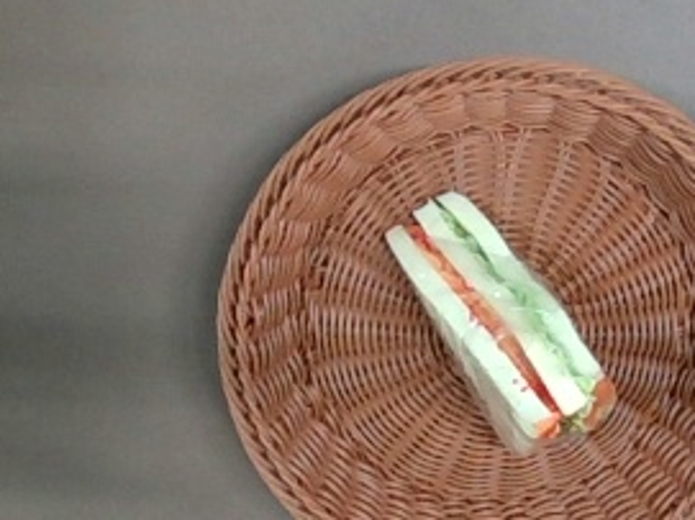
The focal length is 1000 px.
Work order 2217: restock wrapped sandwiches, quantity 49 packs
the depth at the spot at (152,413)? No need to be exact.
591 mm
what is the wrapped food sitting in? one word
Basket
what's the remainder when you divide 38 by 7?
The remainder is 3.
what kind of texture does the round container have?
Woven, wicker-like
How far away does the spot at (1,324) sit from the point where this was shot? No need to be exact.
585 mm
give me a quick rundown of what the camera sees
A round reddish-brown woven basket sits on a plain grey surface, with its right and bottom edges cut off by the frame. Inside it is a sandwich in clear wrap, with white bread and green and orange-red fillings.
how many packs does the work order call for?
49 packs
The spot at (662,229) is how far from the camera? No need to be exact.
531 mm
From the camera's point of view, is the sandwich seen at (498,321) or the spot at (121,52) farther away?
the spot at (121,52)
